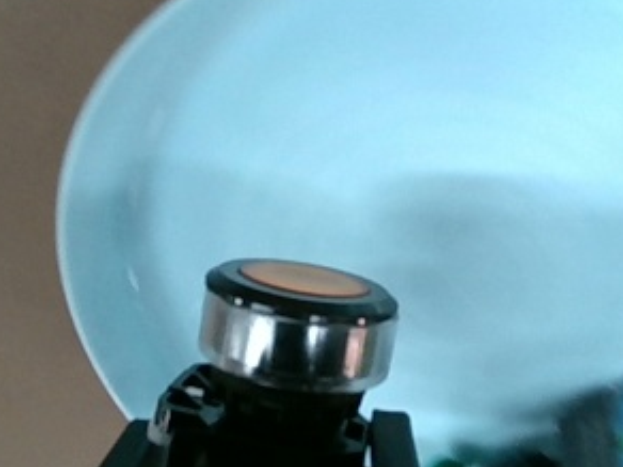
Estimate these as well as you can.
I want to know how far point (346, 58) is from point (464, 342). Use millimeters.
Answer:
80 millimetres
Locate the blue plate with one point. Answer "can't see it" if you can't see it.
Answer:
(483, 118)
